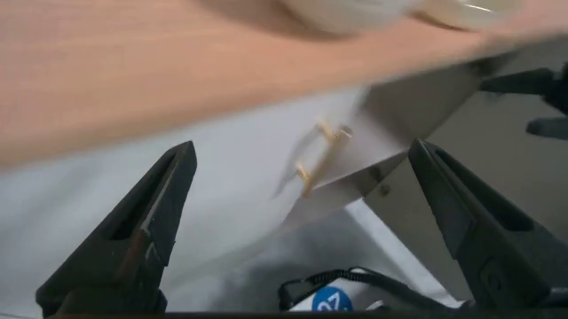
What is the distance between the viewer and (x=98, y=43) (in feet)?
0.514

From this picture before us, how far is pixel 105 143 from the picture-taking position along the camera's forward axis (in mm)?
136

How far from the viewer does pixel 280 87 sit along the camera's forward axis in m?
0.177

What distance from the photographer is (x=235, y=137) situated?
0.227 metres

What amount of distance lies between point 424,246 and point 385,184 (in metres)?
0.198

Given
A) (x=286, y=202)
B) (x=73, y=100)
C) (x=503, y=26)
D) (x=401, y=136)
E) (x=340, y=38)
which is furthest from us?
(x=401, y=136)

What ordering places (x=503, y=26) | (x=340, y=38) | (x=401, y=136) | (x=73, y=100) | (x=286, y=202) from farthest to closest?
(x=401, y=136)
(x=286, y=202)
(x=503, y=26)
(x=340, y=38)
(x=73, y=100)

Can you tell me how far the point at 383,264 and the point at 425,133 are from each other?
19.46 inches

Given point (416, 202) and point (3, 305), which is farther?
point (416, 202)

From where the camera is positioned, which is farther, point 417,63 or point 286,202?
point 286,202

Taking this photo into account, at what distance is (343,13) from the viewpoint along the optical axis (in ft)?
0.635

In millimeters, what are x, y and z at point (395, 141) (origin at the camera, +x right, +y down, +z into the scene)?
(264, -52, 686)

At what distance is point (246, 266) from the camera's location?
0.830m

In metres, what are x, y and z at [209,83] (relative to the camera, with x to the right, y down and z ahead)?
(-0.041, -0.044, 0.160)

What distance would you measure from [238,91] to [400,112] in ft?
2.028

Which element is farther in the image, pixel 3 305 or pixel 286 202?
pixel 286 202

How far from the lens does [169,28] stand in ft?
0.589

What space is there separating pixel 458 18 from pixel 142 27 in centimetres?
28.2

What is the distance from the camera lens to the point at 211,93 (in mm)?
156

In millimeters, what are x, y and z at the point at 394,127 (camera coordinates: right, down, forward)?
(271, -89, 709)

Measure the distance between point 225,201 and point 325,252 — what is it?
65.5cm

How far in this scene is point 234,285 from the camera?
79.7 centimetres

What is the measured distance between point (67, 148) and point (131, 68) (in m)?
0.053
